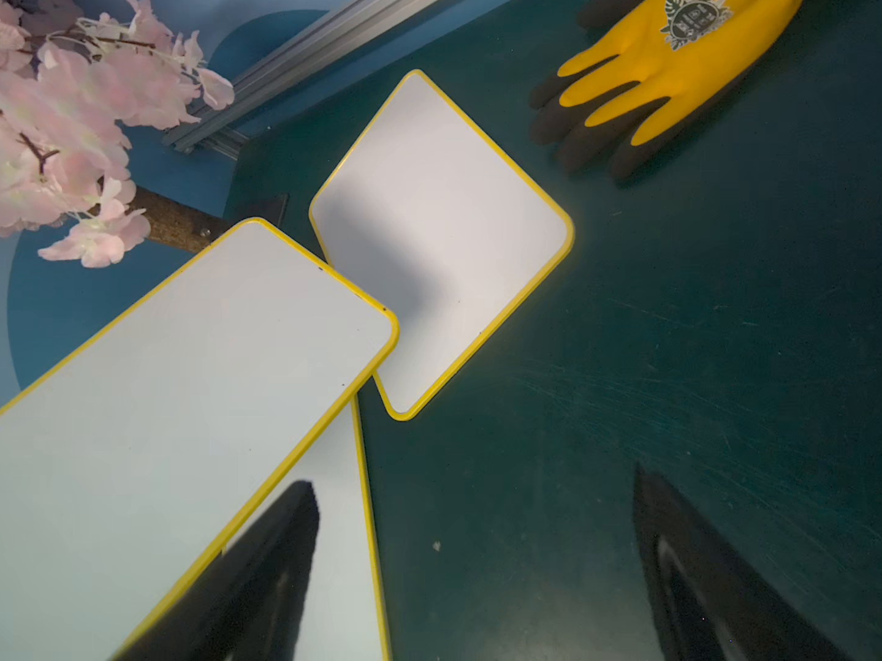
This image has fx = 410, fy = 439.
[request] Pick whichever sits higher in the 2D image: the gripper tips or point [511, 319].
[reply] point [511, 319]
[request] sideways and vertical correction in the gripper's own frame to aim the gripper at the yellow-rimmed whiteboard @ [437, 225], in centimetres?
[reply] 2.7 left and 4.4 down
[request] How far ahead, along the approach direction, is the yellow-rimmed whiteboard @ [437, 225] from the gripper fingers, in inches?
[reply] 11.7
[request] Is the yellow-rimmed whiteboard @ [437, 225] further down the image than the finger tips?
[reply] no
